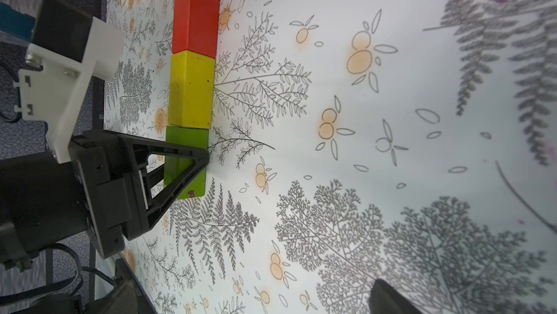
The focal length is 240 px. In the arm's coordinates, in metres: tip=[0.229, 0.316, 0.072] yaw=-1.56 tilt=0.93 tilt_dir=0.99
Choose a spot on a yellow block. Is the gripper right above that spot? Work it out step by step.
Yellow block: at (192, 75)
Spot straight below the gripper: (333, 252)
Offset right in the image: about -0.116 m
Offset up in the image: about 0.114 m
Image right, in the arm's axes = (cos(yaw), sin(yaw)) = (cos(-1.56), sin(-1.56)) = (0.011, -1.000)
Image up, in the arm's axes = (-sin(yaw), cos(yaw)) = (1.000, 0.011)
Move = offset right * image right + offset up * image up = -0.116 * (0.011, -1.000) + 0.114 * (1.000, 0.011) = (0.113, 0.117) m
Target = tip + move = (0.229, 0.316) + (0.113, 0.117) = (0.342, 0.433) m
Length of the move = sqrt(0.113^2 + 0.117^2) = 0.163 m
Lined up (within 0.02 m)? 0.163 >= 0.02, so no
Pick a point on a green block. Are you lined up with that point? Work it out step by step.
Green block: at (179, 135)
Spot straight below the gripper: (333, 252)
Offset right in the image: about -0.127 m
Offset up in the image: about 0.066 m
Image right, in the arm's axes = (cos(yaw), sin(yaw)) = (cos(-1.56), sin(-1.56)) = (0.011, -1.000)
Image up, in the arm's axes = (-sin(yaw), cos(yaw)) = (1.000, 0.011)
Move = offset right * image right + offset up * image up = -0.127 * (0.011, -1.000) + 0.066 * (1.000, 0.011) = (0.065, 0.128) m
Target = tip + move = (0.229, 0.316) + (0.065, 0.128) = (0.294, 0.444) m
Length of the move = sqrt(0.065^2 + 0.128^2) = 0.144 m
Lined up (within 0.02 m)? 0.144 >= 0.02, so no
